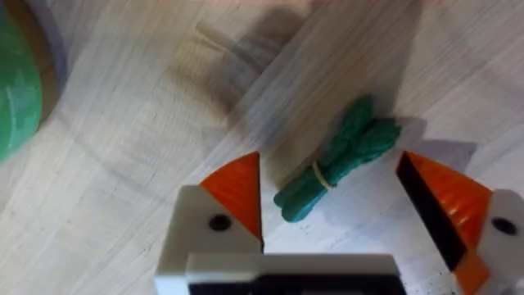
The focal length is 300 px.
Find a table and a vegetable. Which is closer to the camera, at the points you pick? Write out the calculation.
Table: at (147, 164), depth ≈ 22.0 cm
Vegetable: at (337, 160), depth ≈ 18.3 cm
Depths: 18.3 < 22.0
Closer to the camera: vegetable
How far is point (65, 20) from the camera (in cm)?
17.3
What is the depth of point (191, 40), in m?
0.173
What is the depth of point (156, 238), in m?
0.261
